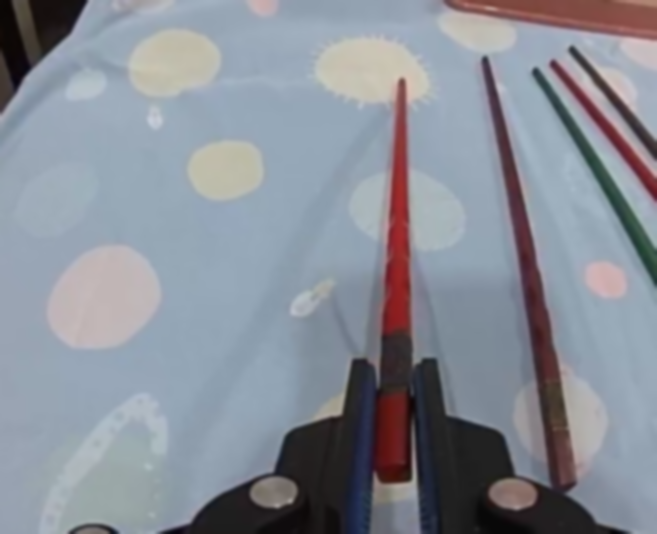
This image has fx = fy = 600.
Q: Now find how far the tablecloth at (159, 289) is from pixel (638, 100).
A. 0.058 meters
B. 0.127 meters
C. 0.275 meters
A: C
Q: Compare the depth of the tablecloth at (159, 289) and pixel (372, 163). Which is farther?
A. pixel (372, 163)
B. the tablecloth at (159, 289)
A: A
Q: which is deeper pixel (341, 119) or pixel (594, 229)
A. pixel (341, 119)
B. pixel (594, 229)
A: A
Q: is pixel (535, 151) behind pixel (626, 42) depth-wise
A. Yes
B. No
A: B
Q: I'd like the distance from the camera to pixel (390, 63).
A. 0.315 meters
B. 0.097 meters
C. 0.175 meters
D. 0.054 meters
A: A
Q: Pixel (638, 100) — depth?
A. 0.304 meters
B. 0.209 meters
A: A
